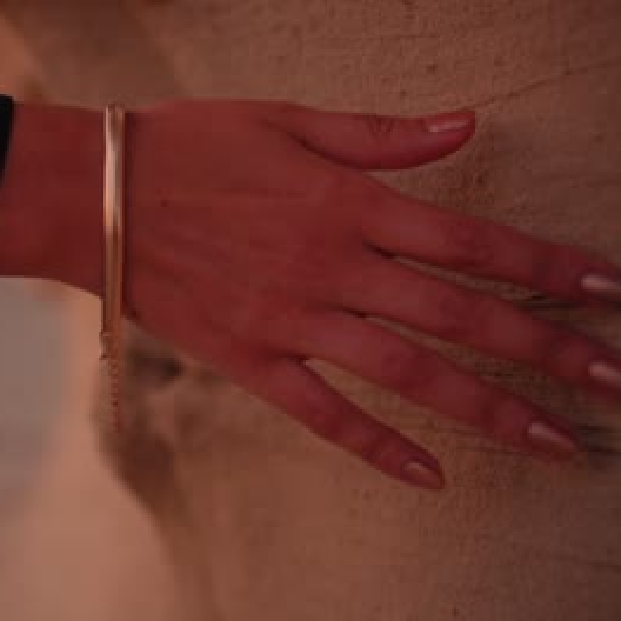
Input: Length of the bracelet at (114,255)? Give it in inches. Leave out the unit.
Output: 3.9
